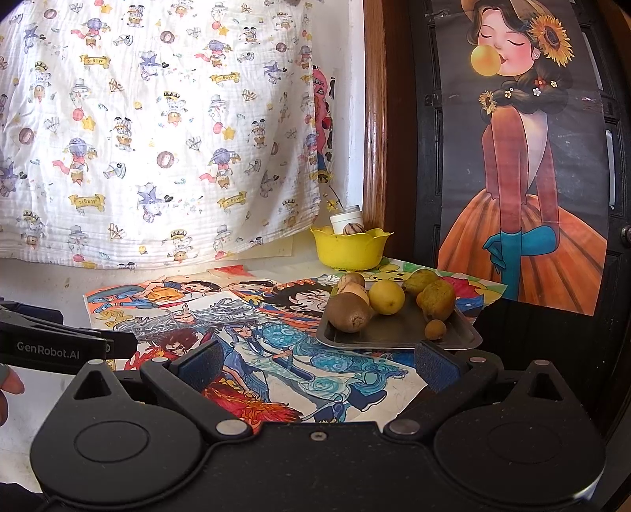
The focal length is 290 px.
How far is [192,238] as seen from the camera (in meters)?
0.544

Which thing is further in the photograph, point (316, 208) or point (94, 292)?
point (316, 208)

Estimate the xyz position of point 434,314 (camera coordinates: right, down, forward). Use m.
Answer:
(0.158, 0.059, 0.381)

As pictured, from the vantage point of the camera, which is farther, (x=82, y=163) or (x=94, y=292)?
(x=94, y=292)

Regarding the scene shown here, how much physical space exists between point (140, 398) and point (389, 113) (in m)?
0.924

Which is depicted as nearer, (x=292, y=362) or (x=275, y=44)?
(x=292, y=362)

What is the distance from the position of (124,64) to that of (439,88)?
95.5cm

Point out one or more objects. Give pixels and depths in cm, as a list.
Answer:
- greenish pear (435, 299): 38.3 cm
- striped fruit (354, 230): 66.8 cm
- printed cloth (157, 130): 45.1 cm
- small round orange-brown fruit (434, 329): 33.7 cm
- brown kiwi (349, 313): 35.8 cm
- yellow lemon (386, 297): 42.0 cm

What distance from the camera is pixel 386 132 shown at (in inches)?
31.17

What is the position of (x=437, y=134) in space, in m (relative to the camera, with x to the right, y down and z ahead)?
(0.408, -0.471, 0.879)

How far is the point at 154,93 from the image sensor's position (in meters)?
0.430

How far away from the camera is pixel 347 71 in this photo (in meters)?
0.811

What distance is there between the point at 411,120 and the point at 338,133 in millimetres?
280

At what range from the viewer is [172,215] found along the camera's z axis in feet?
1.641

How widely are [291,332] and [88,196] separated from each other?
42.1cm

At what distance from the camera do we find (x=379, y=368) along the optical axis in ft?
0.913

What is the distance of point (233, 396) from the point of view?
232 mm

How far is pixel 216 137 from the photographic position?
53.2cm
